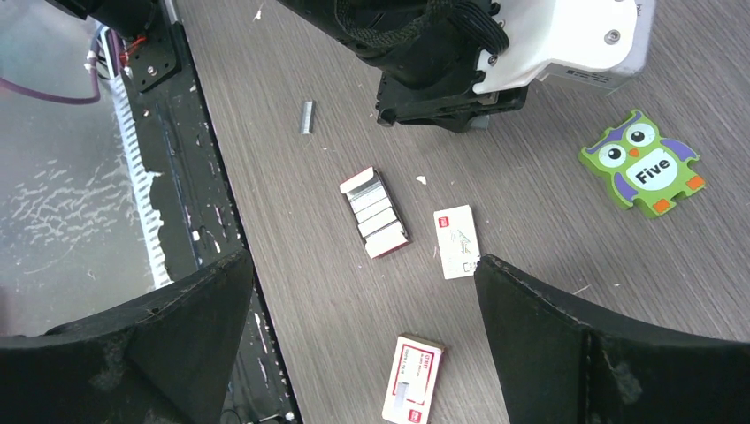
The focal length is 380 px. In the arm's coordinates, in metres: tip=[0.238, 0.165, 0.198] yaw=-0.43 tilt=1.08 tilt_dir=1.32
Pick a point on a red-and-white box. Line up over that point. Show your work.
Red-and-white box: at (417, 357)
Going straight down, the gripper lands at: (436, 274)
Offset right in the picture: about -0.015 m
Offset up in the picture: about -0.065 m
Picture right, in the arm's axes = (cos(yaw), sin(yaw)) = (cos(-0.43), sin(-0.43)) = (0.909, -0.417)
Picture up, in the arm's axes = (-sin(yaw), cos(yaw)) = (0.417, 0.909)
Move = offset right * picture right + offset up * picture up = -0.015 * (0.909, -0.417) + (-0.065) * (0.417, 0.909) = (-0.041, -0.053) m
Goal = tip + move = (0.238, 0.165) + (-0.041, -0.053) = (0.197, 0.112) m
Distance to move = sqrt((-0.041)^2 + (-0.053)^2) = 0.067 m
Lined up already (within 0.02 m)? 0.067 >= 0.02, so no
